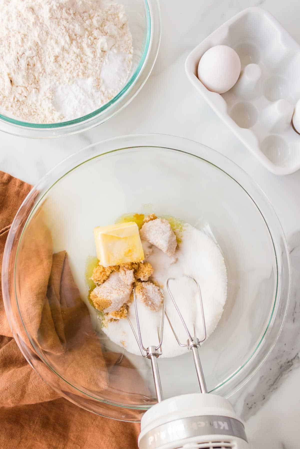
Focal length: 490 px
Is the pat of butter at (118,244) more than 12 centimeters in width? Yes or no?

No.

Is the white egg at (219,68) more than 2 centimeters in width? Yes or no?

Yes.

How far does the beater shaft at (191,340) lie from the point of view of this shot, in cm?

52.8 centimeters.

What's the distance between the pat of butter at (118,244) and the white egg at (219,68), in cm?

22.6 centimeters.

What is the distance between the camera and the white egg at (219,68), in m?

0.552 meters.

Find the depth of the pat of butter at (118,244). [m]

0.547 meters.

